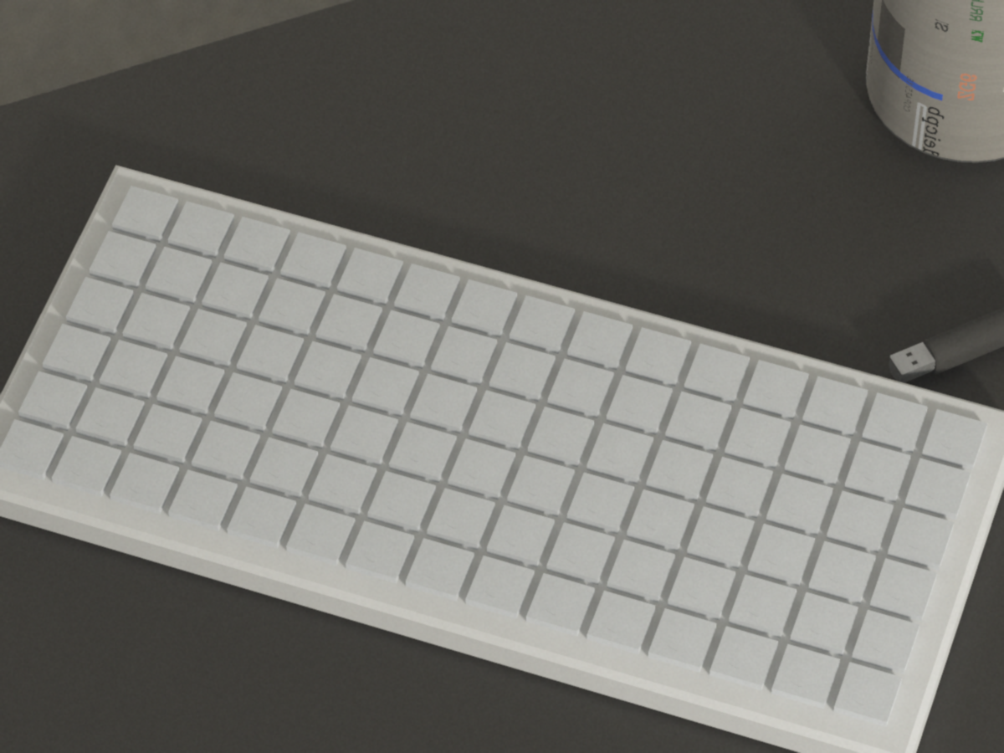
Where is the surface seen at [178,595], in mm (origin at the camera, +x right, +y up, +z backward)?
(-98, -66, -1244)

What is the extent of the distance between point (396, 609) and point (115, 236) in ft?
0.537

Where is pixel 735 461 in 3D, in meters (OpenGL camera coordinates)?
(0.071, -0.026, -1.251)

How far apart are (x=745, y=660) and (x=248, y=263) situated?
0.210 m

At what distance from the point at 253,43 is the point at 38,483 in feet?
0.633

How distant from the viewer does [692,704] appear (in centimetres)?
120.9

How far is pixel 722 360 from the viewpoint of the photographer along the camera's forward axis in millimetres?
1272

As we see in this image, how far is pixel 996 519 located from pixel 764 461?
0.243ft

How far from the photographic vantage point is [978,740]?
3.985 ft

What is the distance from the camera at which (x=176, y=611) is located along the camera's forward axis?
1241 millimetres

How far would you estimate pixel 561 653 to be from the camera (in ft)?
3.989

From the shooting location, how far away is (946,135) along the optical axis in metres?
1.322

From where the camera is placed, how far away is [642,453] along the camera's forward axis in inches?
49.31

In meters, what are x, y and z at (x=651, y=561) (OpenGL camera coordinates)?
(0.045, -0.055, -1.230)

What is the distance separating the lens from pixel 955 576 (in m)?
1.230

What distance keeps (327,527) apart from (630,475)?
9.3cm

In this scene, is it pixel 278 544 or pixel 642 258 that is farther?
pixel 642 258

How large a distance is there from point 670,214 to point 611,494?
122 millimetres

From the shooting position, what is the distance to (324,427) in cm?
125.9
